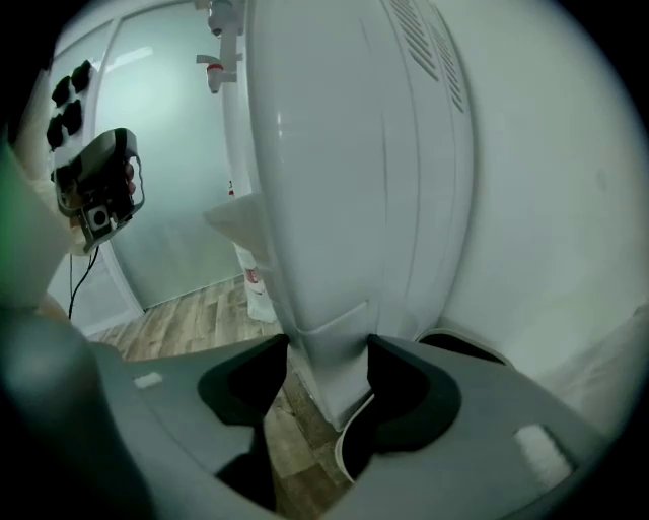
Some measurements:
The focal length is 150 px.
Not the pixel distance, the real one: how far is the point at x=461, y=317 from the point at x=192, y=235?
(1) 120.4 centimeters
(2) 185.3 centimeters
(1) 120.4 centimeters
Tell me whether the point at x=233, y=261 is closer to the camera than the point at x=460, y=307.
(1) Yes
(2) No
(2) No
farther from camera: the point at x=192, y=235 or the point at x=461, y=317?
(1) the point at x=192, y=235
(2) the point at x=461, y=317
(1) the point at x=192, y=235
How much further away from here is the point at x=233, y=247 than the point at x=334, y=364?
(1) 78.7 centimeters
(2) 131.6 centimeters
(1) 78.7 centimeters
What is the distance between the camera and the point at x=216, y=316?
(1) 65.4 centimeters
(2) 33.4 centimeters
(1) 65.4 centimeters
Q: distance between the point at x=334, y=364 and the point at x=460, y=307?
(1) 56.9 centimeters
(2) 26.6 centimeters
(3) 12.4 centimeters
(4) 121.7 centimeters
(2) 26.6 centimeters
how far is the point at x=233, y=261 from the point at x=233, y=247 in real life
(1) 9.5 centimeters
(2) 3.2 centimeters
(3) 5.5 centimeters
(1) 9.5 centimeters
